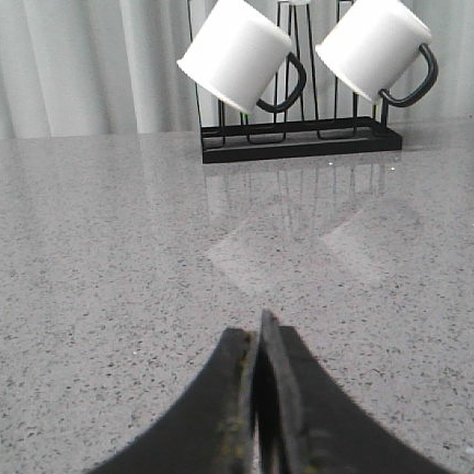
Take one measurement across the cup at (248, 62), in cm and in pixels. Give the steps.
True size ~ 8.7 cm
Opposite edges: (221, 100), (275, 25)
Size in the image = sqrt((275 - 221)**2 + (100 - 25)**2) = 92 px
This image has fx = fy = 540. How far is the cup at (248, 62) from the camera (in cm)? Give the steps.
Depth = focal length * true size / size in the image = 540 * 8.7 / 92 = 51.1 cm
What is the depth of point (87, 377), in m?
0.26
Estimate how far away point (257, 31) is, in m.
0.51
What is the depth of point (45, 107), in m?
0.74
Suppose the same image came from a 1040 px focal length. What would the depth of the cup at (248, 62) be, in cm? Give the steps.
Depth = focal length * true size / size in the image = 1040 * 8.7 / 92 = 98.3 cm
